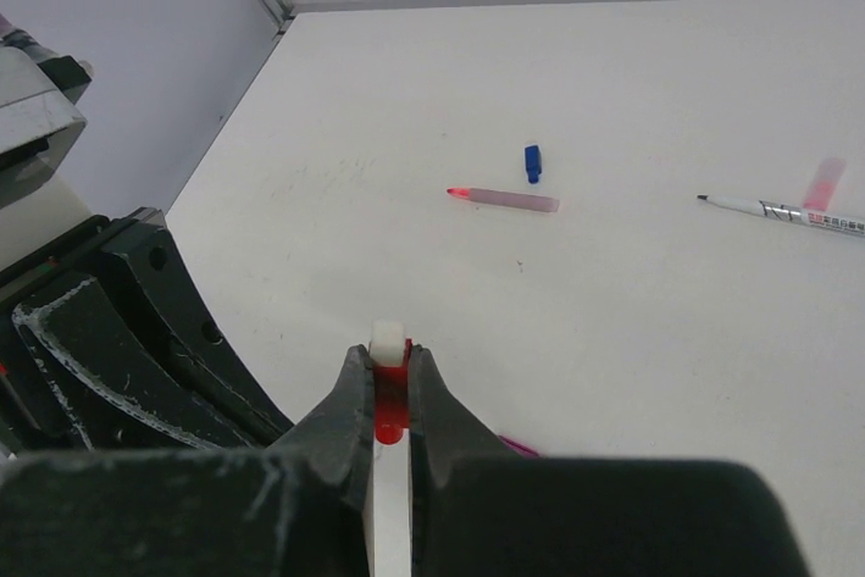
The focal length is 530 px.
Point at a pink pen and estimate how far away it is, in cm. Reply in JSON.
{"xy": [483, 195], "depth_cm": 47.2}
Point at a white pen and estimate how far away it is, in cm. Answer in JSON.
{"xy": [864, 228], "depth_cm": 32.8}
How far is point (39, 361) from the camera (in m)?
0.15
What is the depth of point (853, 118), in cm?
36.4
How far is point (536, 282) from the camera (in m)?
0.42
